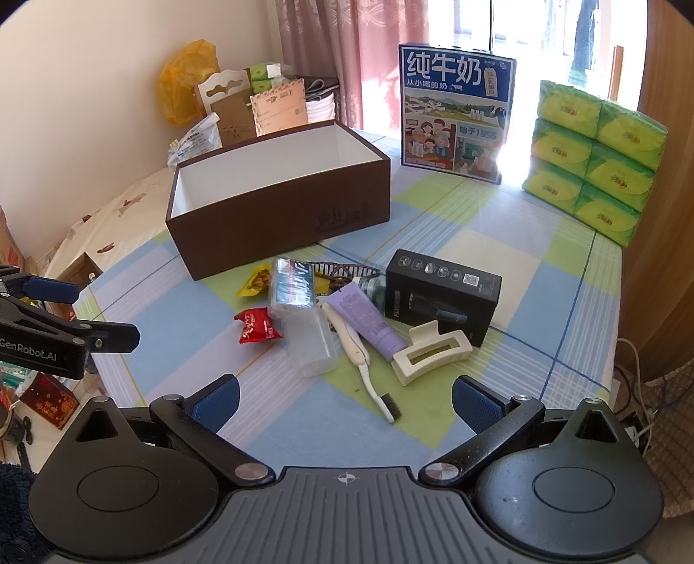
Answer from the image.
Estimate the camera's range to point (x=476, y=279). about 33.0 cm
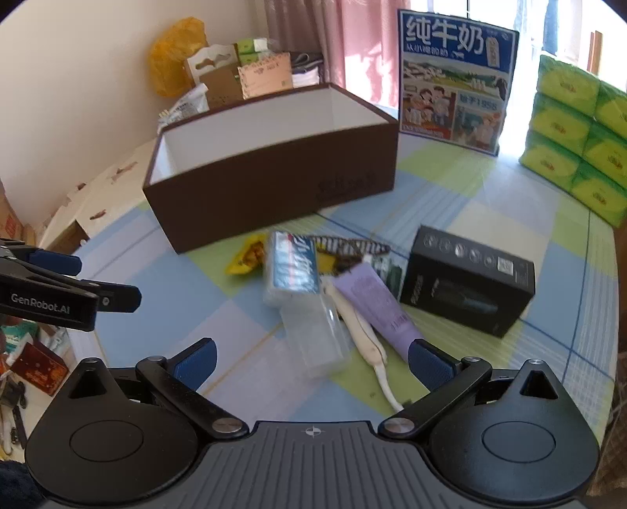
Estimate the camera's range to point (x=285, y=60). about 120.4 cm
